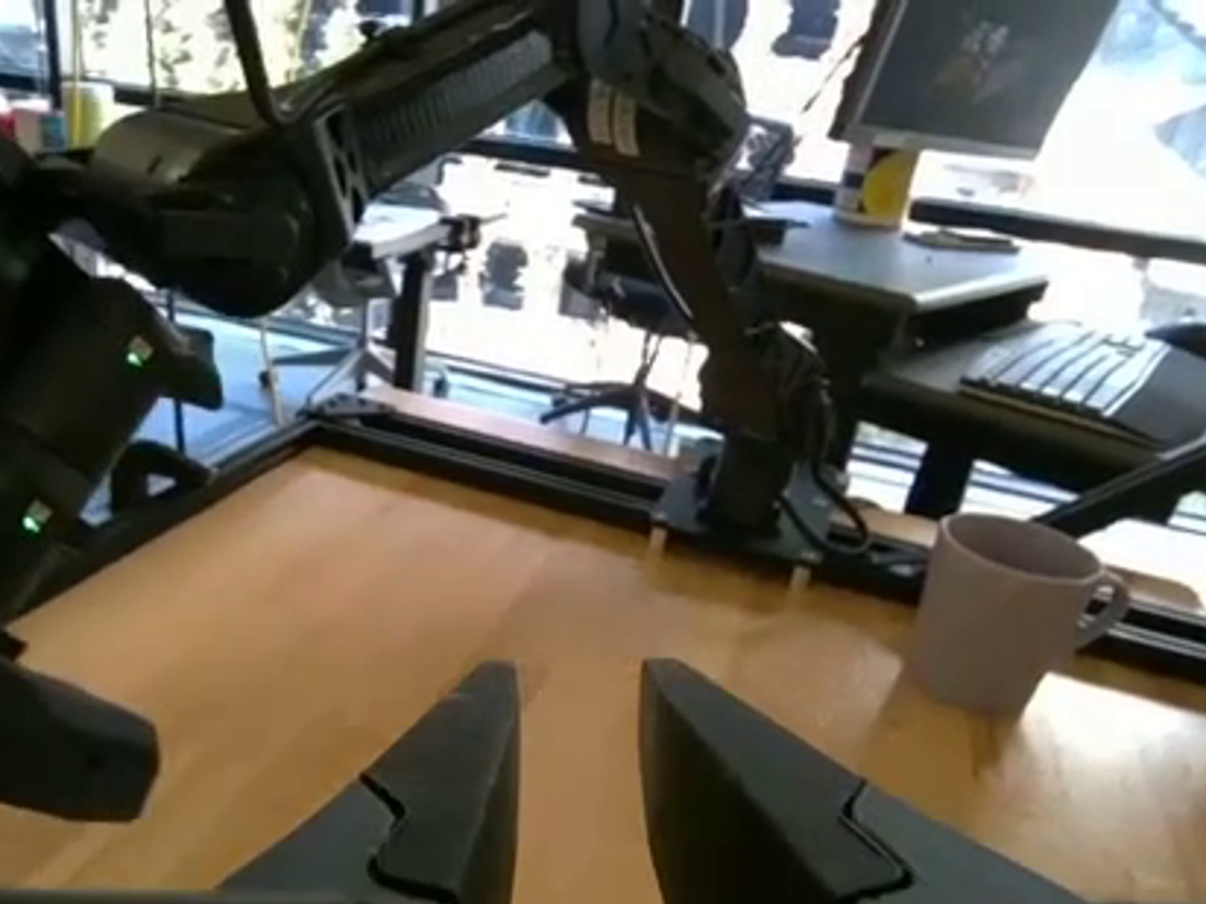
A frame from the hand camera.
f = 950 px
### Does a 200 mm opening suffice to grasp the cup @ column 1017, row 580 across its width? Return a boolean.
True

### In this picture, how far from the camera is the cup @ column 1017, row 580? Give it in mm. Tell me briefly.
Approximately 529 mm.

